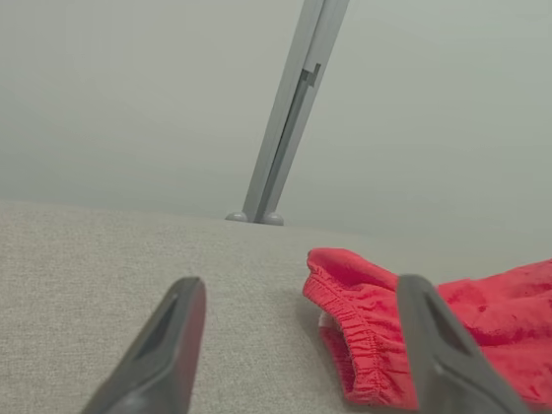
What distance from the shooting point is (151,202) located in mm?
735

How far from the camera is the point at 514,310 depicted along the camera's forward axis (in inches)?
13.85

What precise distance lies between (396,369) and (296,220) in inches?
23.61

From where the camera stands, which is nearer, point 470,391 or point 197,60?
point 470,391

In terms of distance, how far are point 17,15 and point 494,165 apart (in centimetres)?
83.6

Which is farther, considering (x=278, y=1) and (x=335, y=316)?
(x=278, y=1)

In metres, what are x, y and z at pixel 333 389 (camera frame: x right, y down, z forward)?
(0.036, 0.116, 0.294)

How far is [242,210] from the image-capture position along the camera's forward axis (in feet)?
2.63

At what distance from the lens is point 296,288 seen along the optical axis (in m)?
0.39

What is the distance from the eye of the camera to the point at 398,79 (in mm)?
801

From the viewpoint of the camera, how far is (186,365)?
8.8 centimetres

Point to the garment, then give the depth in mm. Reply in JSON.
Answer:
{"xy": [529, 323], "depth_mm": 342}

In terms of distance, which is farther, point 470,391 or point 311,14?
point 311,14

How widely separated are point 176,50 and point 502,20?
0.54m

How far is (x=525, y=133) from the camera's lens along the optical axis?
37.02 inches

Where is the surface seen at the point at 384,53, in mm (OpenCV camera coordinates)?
(172, -241, 772)

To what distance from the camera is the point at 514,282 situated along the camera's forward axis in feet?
1.27

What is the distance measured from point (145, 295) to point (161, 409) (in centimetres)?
25.7
